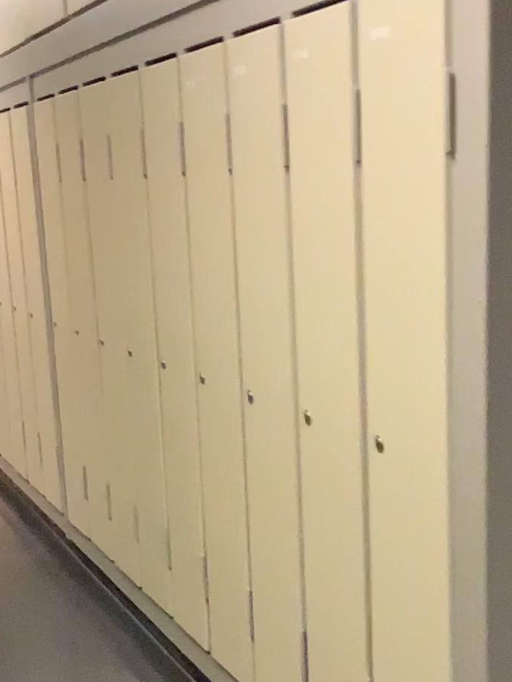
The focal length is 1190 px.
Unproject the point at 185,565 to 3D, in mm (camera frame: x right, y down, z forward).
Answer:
(-202, 639, 3366)

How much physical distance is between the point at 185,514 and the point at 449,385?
4.90ft

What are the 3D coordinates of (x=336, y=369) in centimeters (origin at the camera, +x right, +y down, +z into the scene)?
(16, 5, 235)

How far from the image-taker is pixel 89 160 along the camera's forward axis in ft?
13.0

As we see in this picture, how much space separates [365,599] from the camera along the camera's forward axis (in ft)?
7.54

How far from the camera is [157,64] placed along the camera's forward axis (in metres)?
3.26

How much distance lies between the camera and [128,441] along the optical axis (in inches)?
148

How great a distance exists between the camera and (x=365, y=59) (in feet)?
7.03

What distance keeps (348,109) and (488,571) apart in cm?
88

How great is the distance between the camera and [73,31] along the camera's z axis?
12.5 feet

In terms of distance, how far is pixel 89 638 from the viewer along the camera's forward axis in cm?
389

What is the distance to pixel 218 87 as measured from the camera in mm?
2839

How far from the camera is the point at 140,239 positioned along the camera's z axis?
3.46 meters

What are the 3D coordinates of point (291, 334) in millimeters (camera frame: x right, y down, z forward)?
(77, -12, 2533)
